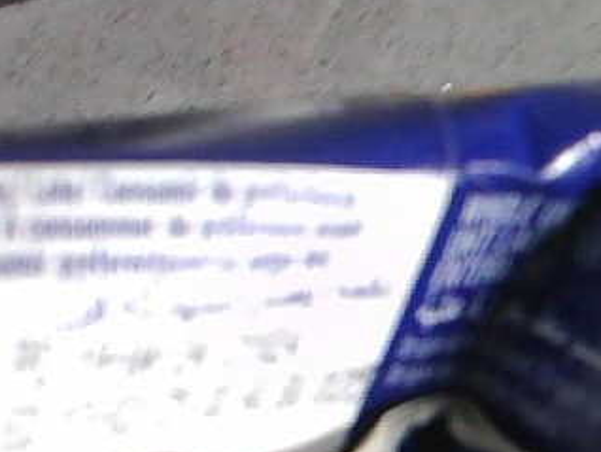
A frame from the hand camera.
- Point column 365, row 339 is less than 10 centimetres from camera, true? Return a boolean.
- True
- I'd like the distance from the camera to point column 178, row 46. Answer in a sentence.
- Point column 178, row 46 appears at a camera distance of 44.6 centimetres.
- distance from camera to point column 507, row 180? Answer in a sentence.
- Point column 507, row 180 is at a depth of 6.7 centimetres.
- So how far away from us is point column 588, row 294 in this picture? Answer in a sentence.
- In this image, the depth of point column 588, row 294 is roughly 7.0 centimetres.
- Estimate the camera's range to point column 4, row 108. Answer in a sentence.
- In camera coordinates, point column 4, row 108 has a depth of 40.4 centimetres.
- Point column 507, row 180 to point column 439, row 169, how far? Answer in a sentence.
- The segment joining point column 507, row 180 and point column 439, row 169 has a length of 0.6 centimetres.
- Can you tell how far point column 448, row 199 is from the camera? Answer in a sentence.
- The camera sees point column 448, row 199 at a depth of 6.6 centimetres.
